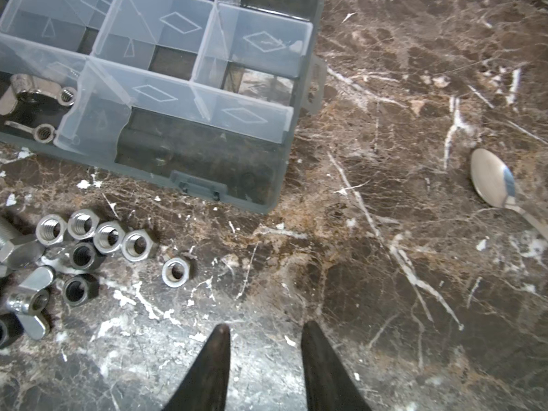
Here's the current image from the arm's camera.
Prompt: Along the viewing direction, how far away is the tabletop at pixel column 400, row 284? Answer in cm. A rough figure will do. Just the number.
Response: 20

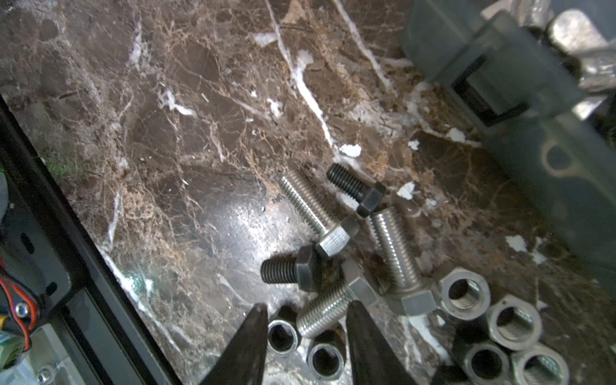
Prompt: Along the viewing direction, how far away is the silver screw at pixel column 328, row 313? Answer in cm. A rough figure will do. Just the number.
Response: 12

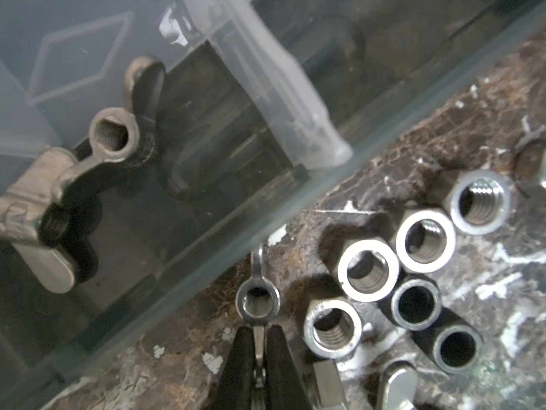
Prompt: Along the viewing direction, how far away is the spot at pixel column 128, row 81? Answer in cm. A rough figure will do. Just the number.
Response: 7

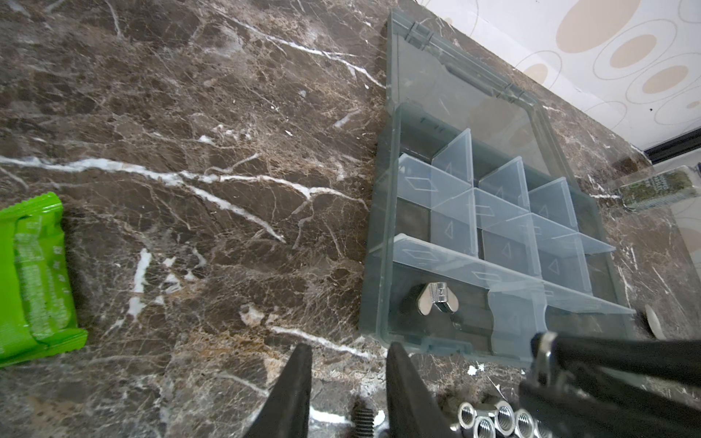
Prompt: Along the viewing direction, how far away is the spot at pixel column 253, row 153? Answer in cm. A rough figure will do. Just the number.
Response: 21

